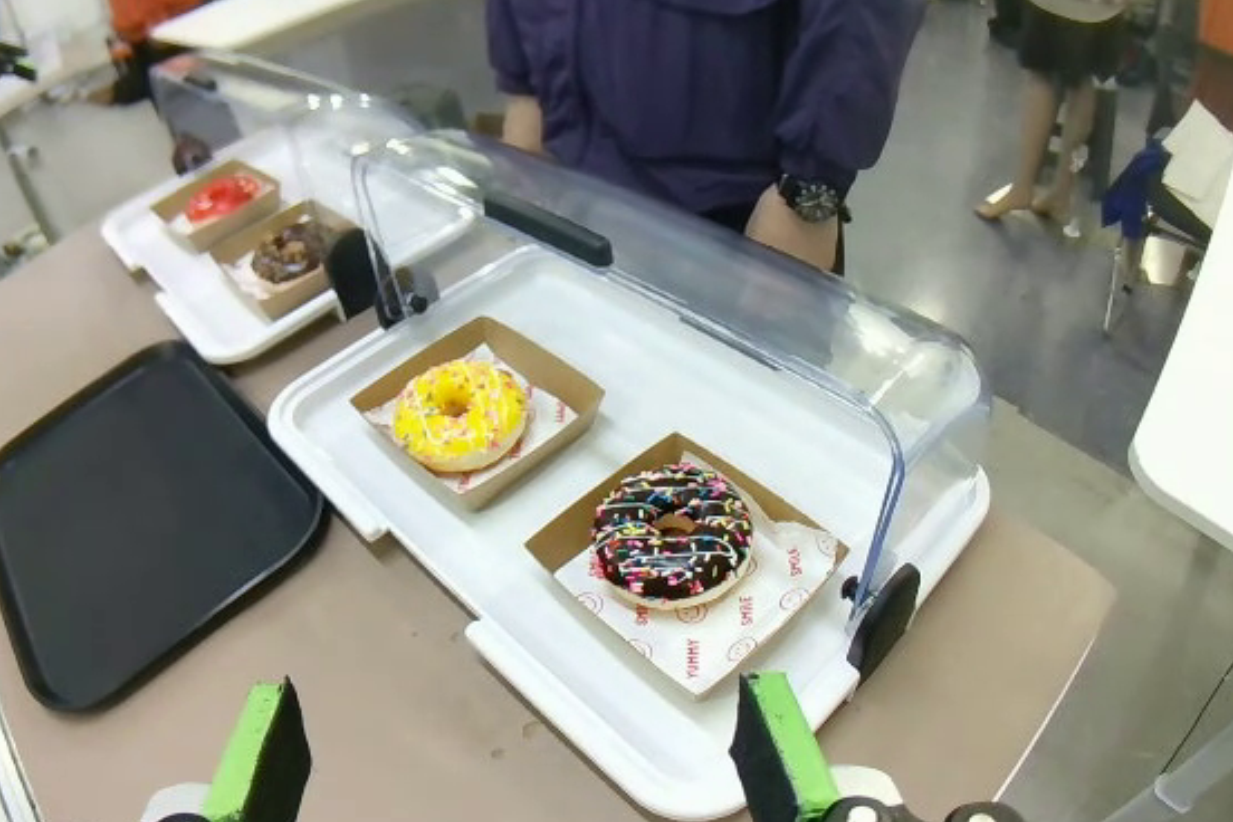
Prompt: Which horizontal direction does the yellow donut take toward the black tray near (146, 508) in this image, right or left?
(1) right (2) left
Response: 2

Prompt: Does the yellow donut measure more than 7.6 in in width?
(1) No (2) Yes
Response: 1

